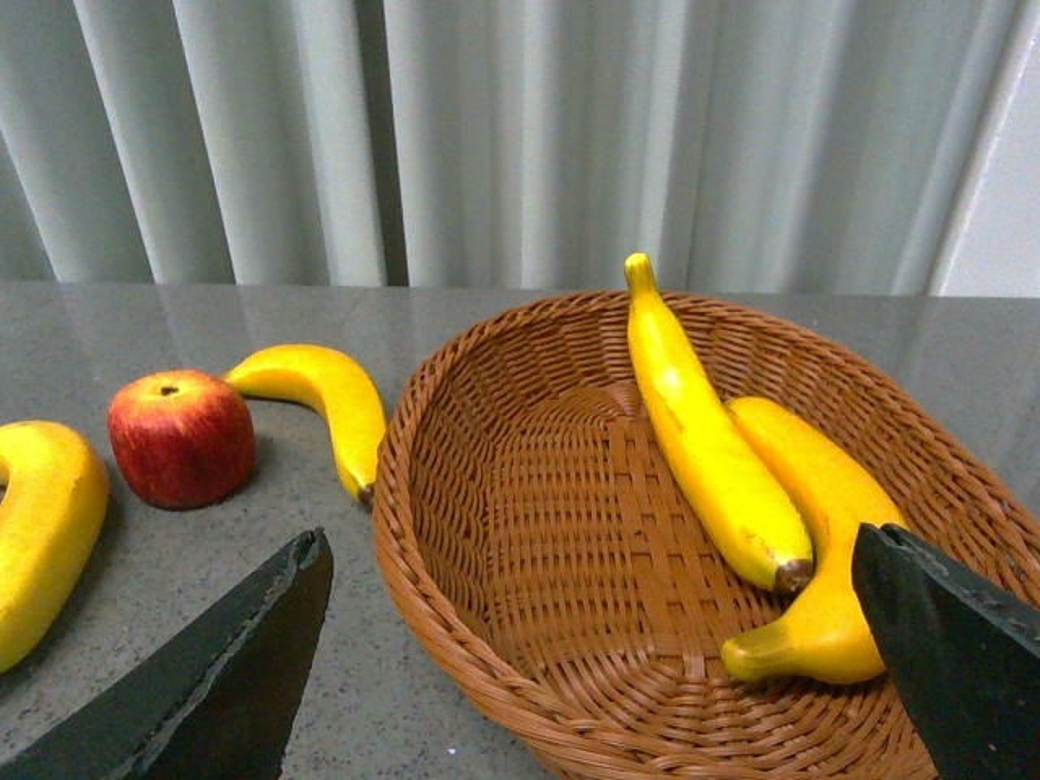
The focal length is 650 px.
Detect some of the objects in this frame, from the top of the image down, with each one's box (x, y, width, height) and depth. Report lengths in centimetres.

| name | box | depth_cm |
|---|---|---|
| white curtain | [0, 0, 1022, 294] | 60.6 |
| yellow banana | [624, 254, 188, 339] | 28.5 |
| brown wicker basket | [374, 292, 666, 488] | 31.6 |
| yellow banana | [223, 344, 162, 163] | 40.0 |
| red apple | [107, 369, 150, 141] | 32.4 |
| yellow banana | [722, 396, 185, 288] | 22.6 |
| yellow banana | [0, 421, 109, 250] | 29.6 |

